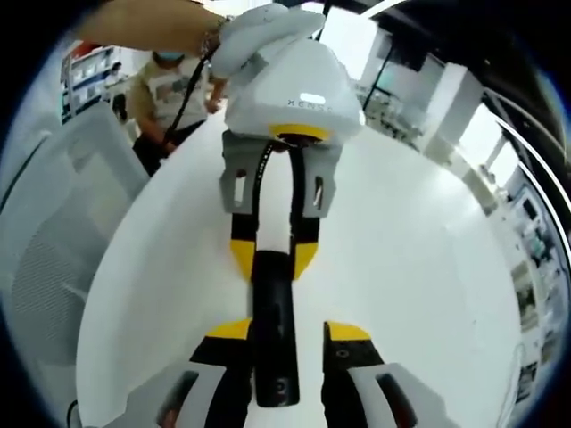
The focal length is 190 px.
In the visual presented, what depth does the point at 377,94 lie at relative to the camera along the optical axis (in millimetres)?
1460

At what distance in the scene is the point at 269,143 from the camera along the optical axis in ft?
0.421

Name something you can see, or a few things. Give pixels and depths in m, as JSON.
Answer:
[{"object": "remote control", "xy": [272, 312], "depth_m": 0.153}]

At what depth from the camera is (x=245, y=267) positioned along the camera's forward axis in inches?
6.50

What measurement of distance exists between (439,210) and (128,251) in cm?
61.3

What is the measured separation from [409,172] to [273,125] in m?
0.524

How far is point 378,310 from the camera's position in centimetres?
18.8

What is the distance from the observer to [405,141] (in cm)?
222.9

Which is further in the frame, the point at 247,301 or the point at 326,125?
the point at 247,301

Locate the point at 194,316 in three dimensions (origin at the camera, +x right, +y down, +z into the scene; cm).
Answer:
(-8.7, 8.2, 14.9)

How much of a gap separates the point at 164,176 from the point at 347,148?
39.4 cm

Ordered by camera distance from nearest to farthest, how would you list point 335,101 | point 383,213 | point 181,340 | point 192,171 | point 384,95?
point 335,101 < point 181,340 < point 192,171 < point 383,213 < point 384,95

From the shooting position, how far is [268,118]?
6.7 centimetres

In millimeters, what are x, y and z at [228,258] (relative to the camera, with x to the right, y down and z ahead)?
(-61, 31, 193)

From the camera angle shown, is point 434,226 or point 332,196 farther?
point 434,226

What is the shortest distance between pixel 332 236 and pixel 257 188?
0.132 m

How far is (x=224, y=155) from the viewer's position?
126 mm

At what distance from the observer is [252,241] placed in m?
0.153
